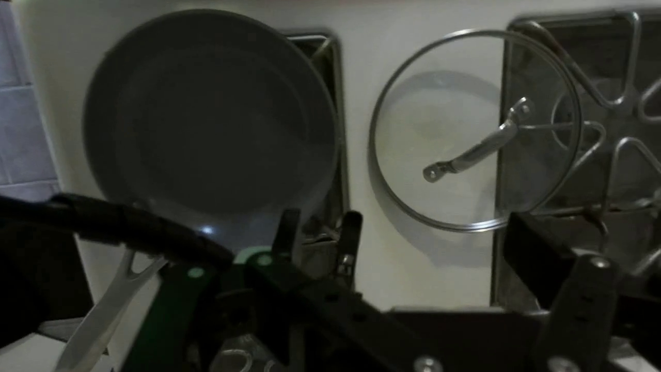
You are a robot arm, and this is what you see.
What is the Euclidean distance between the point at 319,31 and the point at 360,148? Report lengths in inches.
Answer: 5 inches.
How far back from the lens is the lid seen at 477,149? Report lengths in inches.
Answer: 15 inches.
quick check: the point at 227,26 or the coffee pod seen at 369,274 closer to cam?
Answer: Not in the image.
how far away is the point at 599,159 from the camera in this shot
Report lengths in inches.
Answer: 17 inches.
